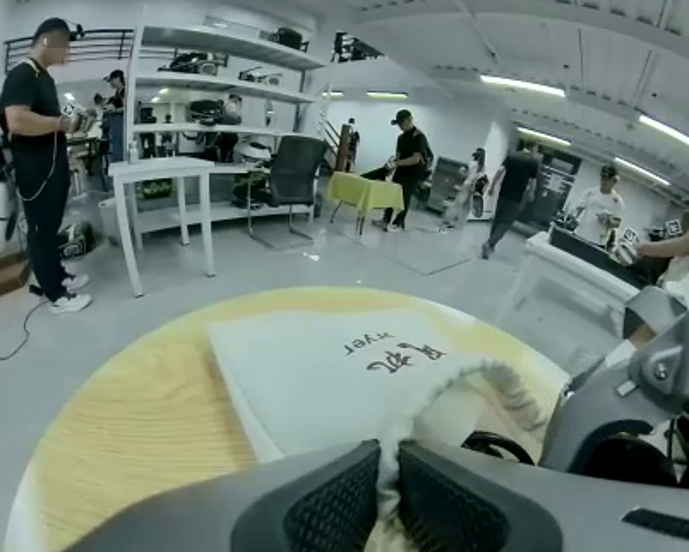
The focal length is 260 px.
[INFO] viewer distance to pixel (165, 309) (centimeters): 144.8
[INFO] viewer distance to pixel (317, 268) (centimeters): 226.7
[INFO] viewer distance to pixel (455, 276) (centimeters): 266.4
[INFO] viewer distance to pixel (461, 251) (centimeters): 357.9
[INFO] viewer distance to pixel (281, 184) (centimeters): 231.1
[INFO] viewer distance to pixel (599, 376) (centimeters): 9.0
